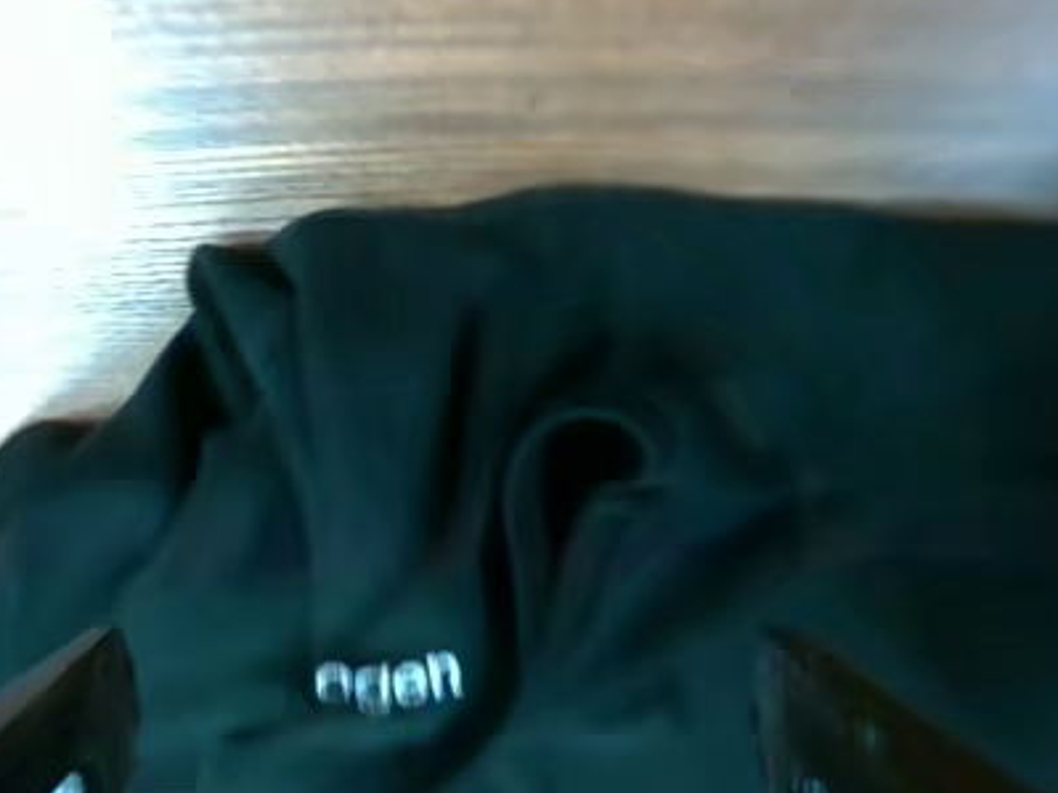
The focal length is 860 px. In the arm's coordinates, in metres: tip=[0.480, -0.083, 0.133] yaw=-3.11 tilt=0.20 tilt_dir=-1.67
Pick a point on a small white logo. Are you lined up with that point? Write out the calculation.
Small white logo: at (412, 682)
Where the gripper would land: (438, 426)
Error right in the picture ≈ -0.006 m
Error up in the picture ≈ -0.049 m
Picture right, in the arm's axes = (cos(yaw), sin(yaw)) = (cos(-3.11), sin(-3.11)) = (-1.000, -0.032)
Picture up, in the arm's axes = (-sin(yaw), cos(yaw)) = (0.032, -1.000)
Move = error right × picture right + error up × picture up = -0.006 × (-1.000, -0.032) + (-0.049) × (0.032, -1.000) = (0.004, 0.049) m
New position = tip + move = (0.480, -0.083) + (0.004, 0.049) = (0.484, -0.034) m
Distance to move = √(0.004² + 0.049²) = 0.049 m
Lined up (within 0.02 m)? 0.049 ≥ 0.02, so no
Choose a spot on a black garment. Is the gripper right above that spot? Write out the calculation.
Black garment: at (552, 433)
Where the gripper would land: (438, 426)
Error right in the picture ≈ 0.025 m
Error up in the picture ≈ -0.004 m
Picture right, in the arm's axes = (cos(yaw), sin(yaw)) = (cos(-3.11), sin(-3.11)) = (-1.000, -0.032)
Picture up, in the arm's axes = (-sin(yaw), cos(yaw)) = (0.032, -1.000)
Move = error right × picture right + error up × picture up = 0.025 × (-1.000, -0.032) + (-0.004) × (0.032, -1.000) = (-0.025, 0.003) m
New position = tip + move = (0.480, -0.083) + (-0.025, 0.003) = (0.455, -0.080) m
Distance to move = √((-0.025)² + 0.003²) = 0.025 m
Lined up (within 0.02 m)? 0.025 ≥ 0.02, so no
